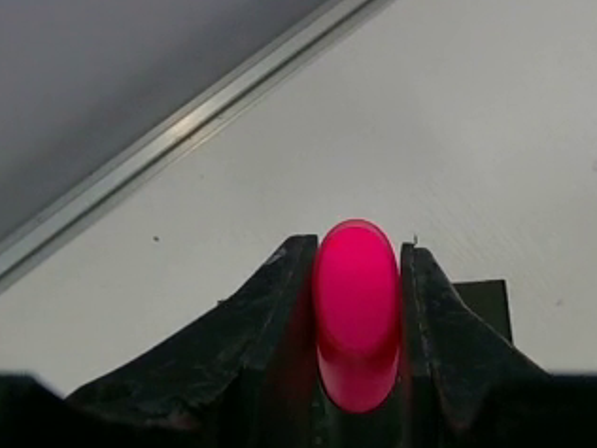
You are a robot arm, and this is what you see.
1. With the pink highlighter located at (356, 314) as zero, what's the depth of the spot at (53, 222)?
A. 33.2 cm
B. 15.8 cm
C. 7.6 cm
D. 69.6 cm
A
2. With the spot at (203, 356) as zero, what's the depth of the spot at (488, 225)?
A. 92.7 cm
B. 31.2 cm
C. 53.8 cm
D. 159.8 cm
B
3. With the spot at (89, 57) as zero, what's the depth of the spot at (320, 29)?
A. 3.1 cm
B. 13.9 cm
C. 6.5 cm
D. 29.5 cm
C
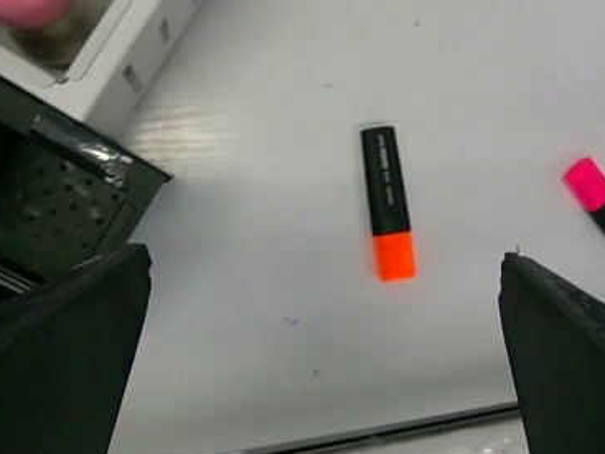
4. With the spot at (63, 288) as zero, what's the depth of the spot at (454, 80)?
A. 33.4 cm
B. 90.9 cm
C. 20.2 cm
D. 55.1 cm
A
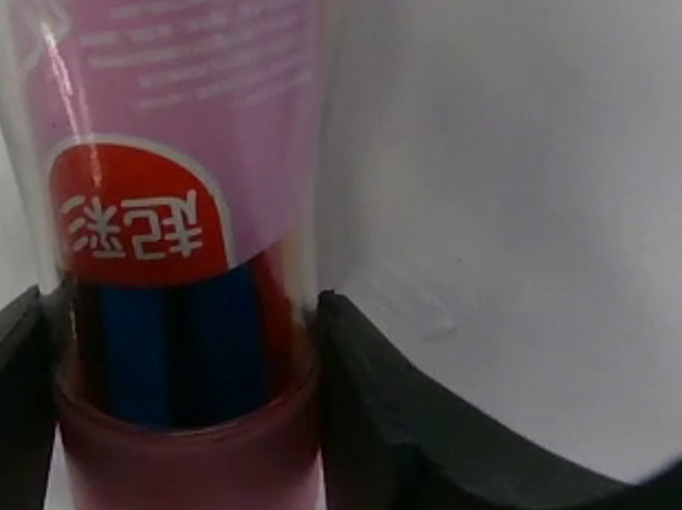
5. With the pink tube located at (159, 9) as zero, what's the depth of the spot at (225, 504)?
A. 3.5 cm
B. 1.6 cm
A
